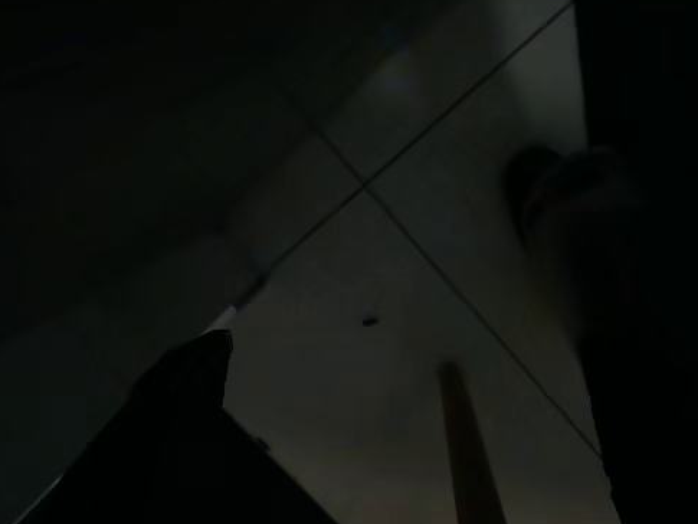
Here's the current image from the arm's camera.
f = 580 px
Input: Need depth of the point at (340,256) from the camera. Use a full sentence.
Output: The distance from the camera to the point at (340,256) is 62.2 cm.
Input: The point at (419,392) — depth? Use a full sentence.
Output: The camera is separated from the point at (419,392) by 64.9 cm.
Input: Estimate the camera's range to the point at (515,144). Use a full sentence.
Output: The estimated depth of the point at (515,144) from the camera is 56.5 cm.
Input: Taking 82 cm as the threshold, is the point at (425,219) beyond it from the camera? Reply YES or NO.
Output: NO
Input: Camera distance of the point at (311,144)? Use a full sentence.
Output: The point at (311,144) has a depth from the camera of 58.8 cm.
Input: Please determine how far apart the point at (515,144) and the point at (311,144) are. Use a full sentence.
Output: Going straight from the point at (515,144) to the point at (311,144) covers 20.3 cm.
